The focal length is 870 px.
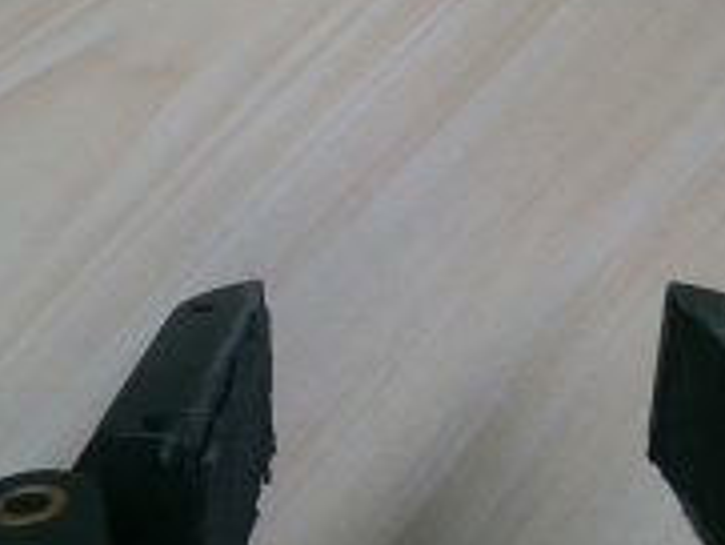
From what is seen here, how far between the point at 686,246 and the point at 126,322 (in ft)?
0.357

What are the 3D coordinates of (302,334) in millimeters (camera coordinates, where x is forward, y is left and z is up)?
(159, 11, -11)

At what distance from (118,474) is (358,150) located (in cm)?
11.5

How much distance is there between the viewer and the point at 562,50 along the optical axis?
193mm

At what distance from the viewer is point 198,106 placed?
0.182 meters

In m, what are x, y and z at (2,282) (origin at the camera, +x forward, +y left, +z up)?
(0.162, 0.066, -0.002)

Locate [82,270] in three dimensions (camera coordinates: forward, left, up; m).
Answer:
(0.164, 0.052, 0.000)

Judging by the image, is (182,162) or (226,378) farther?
(182,162)

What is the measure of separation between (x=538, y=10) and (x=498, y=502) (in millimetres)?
113

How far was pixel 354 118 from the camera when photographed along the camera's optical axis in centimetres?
18.2

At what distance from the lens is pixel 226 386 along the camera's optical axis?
85 millimetres

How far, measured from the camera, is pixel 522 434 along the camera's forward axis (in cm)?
15.2

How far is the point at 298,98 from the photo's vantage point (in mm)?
184

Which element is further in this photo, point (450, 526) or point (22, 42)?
point (22, 42)

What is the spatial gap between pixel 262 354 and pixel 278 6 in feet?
0.370

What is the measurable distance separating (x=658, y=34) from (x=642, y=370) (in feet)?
0.273

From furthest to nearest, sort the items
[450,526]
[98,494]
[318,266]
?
1. [318,266]
2. [450,526]
3. [98,494]

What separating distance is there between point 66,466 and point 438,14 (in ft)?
0.405

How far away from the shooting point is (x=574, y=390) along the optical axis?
15.6 cm

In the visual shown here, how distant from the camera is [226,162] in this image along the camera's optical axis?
0.176 metres

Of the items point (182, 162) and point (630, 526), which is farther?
point (182, 162)

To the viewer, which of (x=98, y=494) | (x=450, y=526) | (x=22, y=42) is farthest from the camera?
(x=22, y=42)

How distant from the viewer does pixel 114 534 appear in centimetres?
7.4
